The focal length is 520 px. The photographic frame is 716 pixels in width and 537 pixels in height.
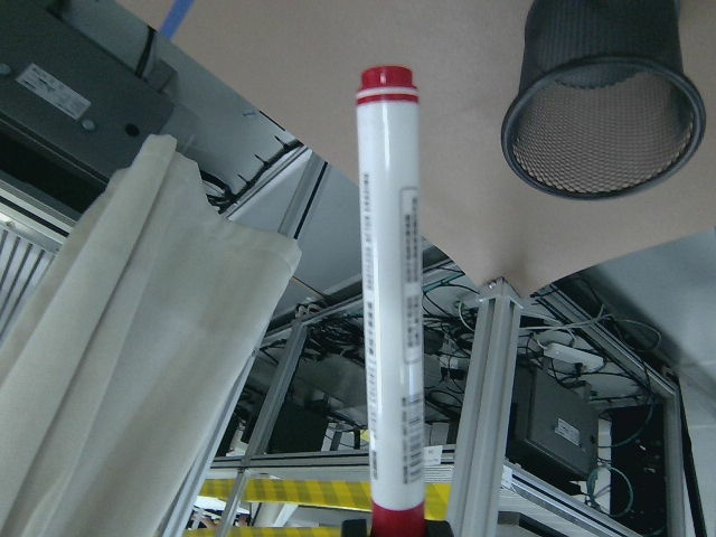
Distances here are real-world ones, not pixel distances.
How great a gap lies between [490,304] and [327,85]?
11.11 inches

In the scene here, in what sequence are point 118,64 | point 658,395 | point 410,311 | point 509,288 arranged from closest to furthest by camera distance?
point 410,311 → point 509,288 → point 118,64 → point 658,395

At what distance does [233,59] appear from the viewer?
1.341ft

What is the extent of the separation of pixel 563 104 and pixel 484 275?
9.51 inches

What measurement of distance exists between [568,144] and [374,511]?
0.864 feet

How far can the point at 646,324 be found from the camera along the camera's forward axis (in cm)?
205.9

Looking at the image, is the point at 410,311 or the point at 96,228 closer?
the point at 410,311

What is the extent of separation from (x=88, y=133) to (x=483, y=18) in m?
1.062

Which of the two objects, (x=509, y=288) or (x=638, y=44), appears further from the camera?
(x=509, y=288)

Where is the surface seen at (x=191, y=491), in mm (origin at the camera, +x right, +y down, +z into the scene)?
(-322, 429, 1005)

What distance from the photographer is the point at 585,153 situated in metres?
0.316

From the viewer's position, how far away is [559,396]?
217.9cm

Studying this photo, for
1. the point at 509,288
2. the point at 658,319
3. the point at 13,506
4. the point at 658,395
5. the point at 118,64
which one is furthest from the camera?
the point at 658,395

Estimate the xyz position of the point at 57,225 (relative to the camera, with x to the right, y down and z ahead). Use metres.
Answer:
(-0.516, -0.078, 0.890)

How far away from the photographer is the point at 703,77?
0.331 m

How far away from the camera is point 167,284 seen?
3.121 feet

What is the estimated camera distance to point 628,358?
2.105 meters

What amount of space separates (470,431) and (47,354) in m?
0.637

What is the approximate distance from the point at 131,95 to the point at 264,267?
57.6 cm

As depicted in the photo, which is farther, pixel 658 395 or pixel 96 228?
pixel 658 395

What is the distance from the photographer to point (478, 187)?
0.460 metres

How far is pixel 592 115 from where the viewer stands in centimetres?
33.4

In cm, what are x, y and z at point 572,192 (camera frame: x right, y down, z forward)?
(12.5, -4.5, 30.3)
